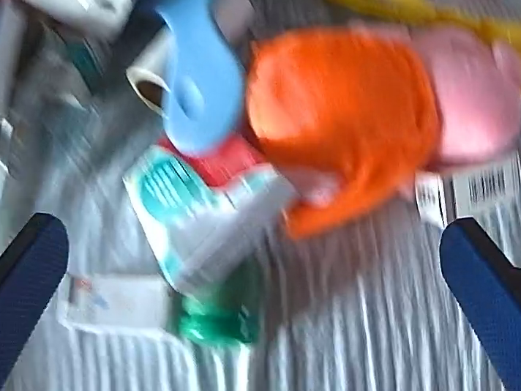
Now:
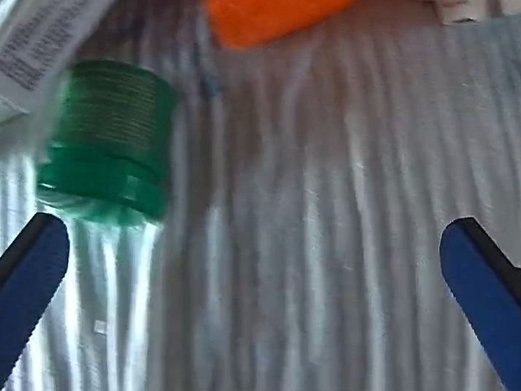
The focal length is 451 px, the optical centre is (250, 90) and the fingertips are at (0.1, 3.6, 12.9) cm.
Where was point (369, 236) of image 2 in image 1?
[369, 347]
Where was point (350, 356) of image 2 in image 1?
out of view
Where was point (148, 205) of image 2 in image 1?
[248, 336]
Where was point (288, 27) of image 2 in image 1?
[329, 228]
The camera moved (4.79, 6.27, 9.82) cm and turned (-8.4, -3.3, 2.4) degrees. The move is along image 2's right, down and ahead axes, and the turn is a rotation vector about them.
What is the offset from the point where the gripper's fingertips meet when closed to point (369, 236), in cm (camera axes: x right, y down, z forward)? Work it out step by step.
Same point in image 1: (369, 347)
Lens distortion: too large to triangulate
Depth ≈ 13.4 cm
Right of the camera ≈ 3.7 cm
Down from the camera ≈ 4.6 cm
From the fingertips = (right, down, depth) - fingertips = (3.7, 4.6, 13.4) - (0.1, 3.6, 12.9) = (3.6, 1.0, 0.5) cm
Between the fingers? maybe
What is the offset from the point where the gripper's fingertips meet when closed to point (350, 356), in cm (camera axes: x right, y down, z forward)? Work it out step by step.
Same point in image 1: out of view, so can't triangulate
Depth ≈ 11.7 cm
Right of the camera ≈ 3.0 cm
Down from the camera ≈ 8.0 cm
From the fingertips = (right, down, depth) - fingertips = (3.0, 8.0, 11.7) - (0.1, 3.6, 12.9) = (2.9, 4.4, -1.2) cm
Between the fingers? no
